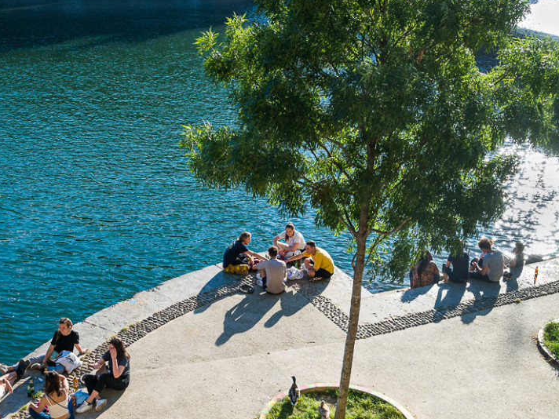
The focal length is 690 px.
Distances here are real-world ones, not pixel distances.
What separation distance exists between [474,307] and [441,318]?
0.99 metres

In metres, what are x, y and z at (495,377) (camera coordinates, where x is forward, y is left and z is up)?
(13.48, -4.05, -3.16)

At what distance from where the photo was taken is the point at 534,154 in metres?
31.0

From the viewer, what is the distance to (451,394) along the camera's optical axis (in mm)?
12926

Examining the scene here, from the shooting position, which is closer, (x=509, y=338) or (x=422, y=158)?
(x=422, y=158)

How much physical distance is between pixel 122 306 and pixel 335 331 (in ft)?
15.7

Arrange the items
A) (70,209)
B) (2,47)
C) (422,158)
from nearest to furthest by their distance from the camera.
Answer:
(422,158)
(70,209)
(2,47)

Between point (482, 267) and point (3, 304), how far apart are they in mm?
12106

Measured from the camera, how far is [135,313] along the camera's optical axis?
49.9 feet

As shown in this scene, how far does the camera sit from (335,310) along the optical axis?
621 inches

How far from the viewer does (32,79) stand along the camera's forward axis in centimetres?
4229

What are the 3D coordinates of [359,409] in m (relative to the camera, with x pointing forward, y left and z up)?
(12.18, -1.37, -3.42)

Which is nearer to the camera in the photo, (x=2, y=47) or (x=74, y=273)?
(x=74, y=273)

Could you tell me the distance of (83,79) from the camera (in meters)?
42.6

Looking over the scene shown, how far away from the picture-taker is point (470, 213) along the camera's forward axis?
32.6 ft

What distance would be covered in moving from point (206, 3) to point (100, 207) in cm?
5402

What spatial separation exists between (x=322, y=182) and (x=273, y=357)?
4.60 m

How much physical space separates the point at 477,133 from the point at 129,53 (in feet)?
145

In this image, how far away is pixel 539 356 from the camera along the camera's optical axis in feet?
46.8

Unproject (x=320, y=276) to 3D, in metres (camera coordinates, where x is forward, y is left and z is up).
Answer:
(17.10, -0.99, -1.63)

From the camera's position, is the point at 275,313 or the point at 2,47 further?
the point at 2,47

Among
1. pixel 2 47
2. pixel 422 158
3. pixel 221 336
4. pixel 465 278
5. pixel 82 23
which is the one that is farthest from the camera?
pixel 82 23

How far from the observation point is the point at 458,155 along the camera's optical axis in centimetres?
950
